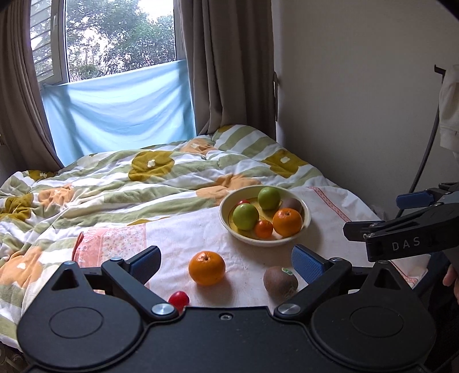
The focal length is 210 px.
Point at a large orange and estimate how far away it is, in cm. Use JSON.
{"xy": [206, 267], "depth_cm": 32.3}
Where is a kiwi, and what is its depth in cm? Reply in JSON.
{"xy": [289, 202], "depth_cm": 45.5}
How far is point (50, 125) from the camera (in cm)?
112.1
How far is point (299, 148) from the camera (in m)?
1.372
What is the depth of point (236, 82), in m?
1.249
